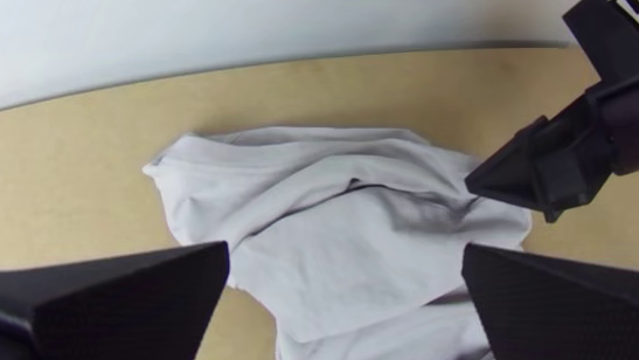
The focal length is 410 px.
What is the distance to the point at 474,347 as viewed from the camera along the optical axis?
33.0 centimetres

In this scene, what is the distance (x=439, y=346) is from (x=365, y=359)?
70 millimetres

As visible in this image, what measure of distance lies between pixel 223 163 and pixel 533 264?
0.330 meters

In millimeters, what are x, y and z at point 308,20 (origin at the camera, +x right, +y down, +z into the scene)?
(-14, -189, 454)

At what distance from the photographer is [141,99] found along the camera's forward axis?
0.403m

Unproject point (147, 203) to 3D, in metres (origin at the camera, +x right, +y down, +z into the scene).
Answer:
(-0.158, 0.024, 0.349)

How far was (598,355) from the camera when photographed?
0.049 m

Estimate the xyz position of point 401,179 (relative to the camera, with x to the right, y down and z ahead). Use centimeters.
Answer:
(6.9, 0.0, 33.8)

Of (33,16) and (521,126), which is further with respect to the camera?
(521,126)

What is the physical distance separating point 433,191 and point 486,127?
0.634ft

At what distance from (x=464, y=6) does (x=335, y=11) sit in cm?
20.2

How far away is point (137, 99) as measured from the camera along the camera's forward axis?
0.401 m

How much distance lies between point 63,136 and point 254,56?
0.804ft

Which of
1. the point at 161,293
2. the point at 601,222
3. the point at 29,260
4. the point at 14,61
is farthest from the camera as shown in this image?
the point at 601,222

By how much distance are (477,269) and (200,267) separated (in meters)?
0.070

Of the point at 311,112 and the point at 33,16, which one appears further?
the point at 311,112

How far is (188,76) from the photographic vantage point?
43.0cm

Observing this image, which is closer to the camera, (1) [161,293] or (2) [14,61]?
(1) [161,293]

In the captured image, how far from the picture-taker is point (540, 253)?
15.70 inches

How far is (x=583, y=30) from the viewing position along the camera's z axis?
0.584 ft

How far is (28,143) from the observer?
0.348 m

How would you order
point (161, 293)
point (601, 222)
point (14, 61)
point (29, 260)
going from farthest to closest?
point (601, 222) > point (14, 61) > point (29, 260) > point (161, 293)

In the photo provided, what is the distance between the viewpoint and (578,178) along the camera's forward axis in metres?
0.192
